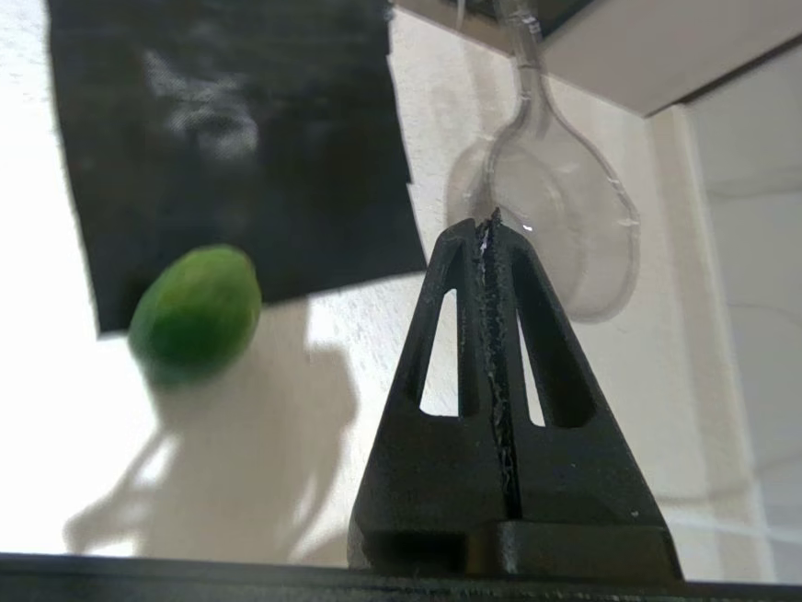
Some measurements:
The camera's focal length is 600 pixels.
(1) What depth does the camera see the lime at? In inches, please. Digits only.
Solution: 12.4
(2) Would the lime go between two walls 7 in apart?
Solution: yes
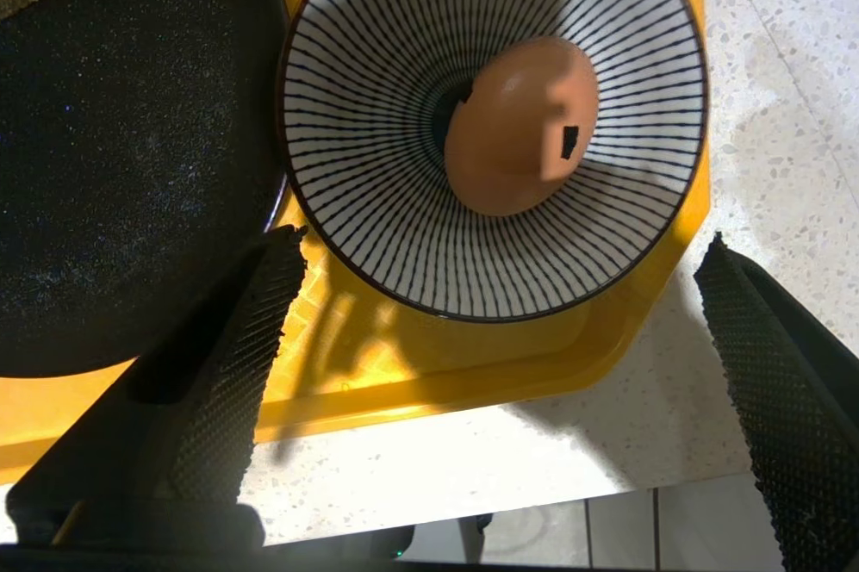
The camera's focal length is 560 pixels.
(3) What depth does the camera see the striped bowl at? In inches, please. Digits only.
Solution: 7.1
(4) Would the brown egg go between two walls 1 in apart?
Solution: no
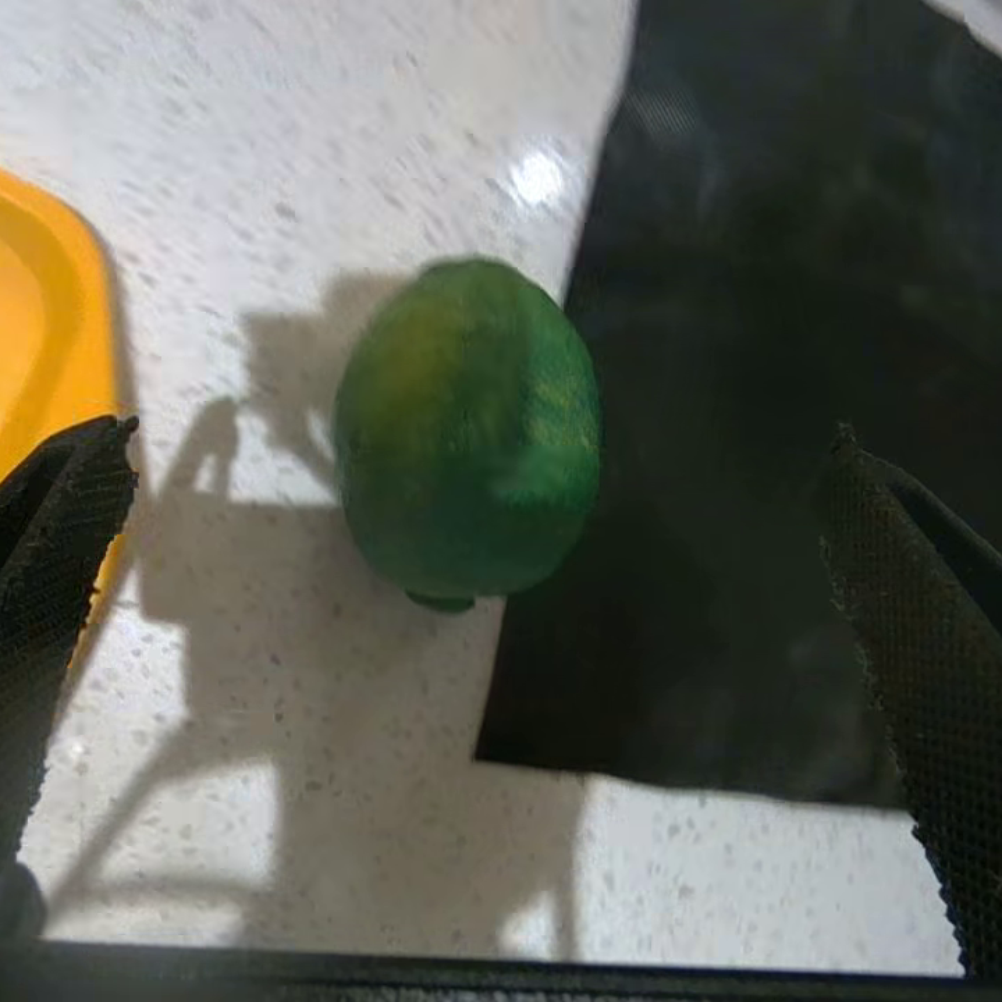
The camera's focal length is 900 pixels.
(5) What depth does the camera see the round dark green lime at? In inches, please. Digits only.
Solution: 7.6
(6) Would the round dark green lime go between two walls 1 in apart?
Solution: no
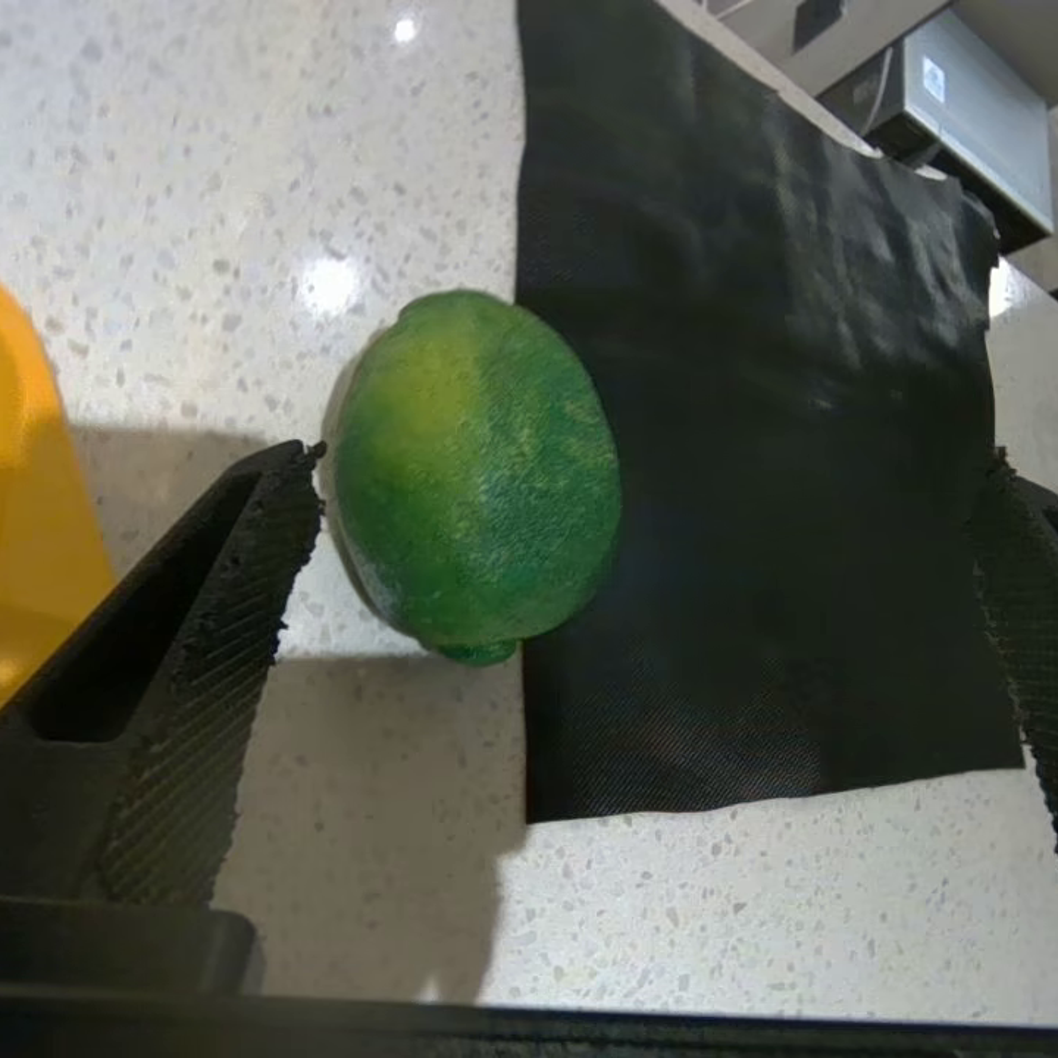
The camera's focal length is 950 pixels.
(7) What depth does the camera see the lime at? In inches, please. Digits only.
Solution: 8.0
